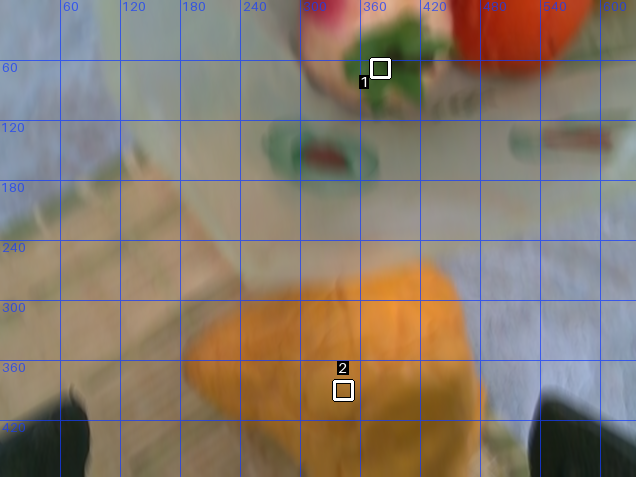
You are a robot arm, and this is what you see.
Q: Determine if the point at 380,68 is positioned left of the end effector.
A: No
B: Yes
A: A
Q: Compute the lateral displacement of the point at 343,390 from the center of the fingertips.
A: 0.7 cm to the right.
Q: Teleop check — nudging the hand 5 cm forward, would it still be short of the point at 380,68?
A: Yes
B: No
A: A
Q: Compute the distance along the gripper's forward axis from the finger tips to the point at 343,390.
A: 1.4 cm.
